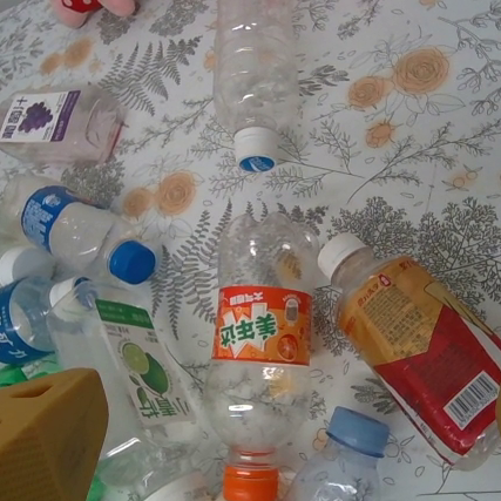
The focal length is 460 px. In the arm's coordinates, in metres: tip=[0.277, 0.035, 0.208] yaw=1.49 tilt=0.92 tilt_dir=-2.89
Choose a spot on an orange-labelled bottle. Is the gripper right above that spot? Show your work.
Orange-labelled bottle: pixel (261, 339)
Going straight down, the gripper lands at: (420, 401)
Error right in the picture ≈ -0.081 m
Error up in the picture ≈ 0.033 m
Picture right, in the arm's axes = (cos(yaw), sin(yaw)) = (cos(1.49), sin(1.49)) = (0.081, 0.997)
Picture up, in the arm's axes = (-sin(yaw), cos(yaw)) = (-0.997, 0.081)
Move = error right × picture right + error up × picture up = -0.081 × (0.081, 0.997) + 0.033 × (-0.997, 0.081) = (-0.039, -0.078) m
Goal = tip + move = (0.277, 0.035) + (-0.039, -0.078) = (0.238, -0.043) m
Length of the move = √((-0.039)² + (-0.078)²) = 0.087 m
Lined up (within 0.02 m)? 0.087 ≥ 0.02, so no
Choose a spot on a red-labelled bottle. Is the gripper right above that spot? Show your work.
Red-labelled bottle: pixel (427, 352)
Going straight down, the gripper lands at: (420, 401)
Error right in the picture ≈ 0.006 m
Error up in the picture ≈ 0.021 m
Picture right, in the arm's axes = (cos(yaw), sin(yaw)) = (cos(1.49), sin(1.49)) = (0.081, 0.997)
Picture up, in the arm's axes = (-sin(yaw), cos(yaw)) = (-0.997, 0.081)
Move = error right × picture right + error up × picture up = 0.006 × (0.081, 0.997) + 0.021 × (-0.997, 0.081) = (-0.020, 0.008) m
Goal = tip + move = (0.277, 0.035) + (-0.020, 0.008) = (0.257, 0.043) m
Length of the move = √((-0.020)² + 0.008²) = 0.022 m
Lined up (within 0.02 m)? 0.022 ≥ 0.02, so no
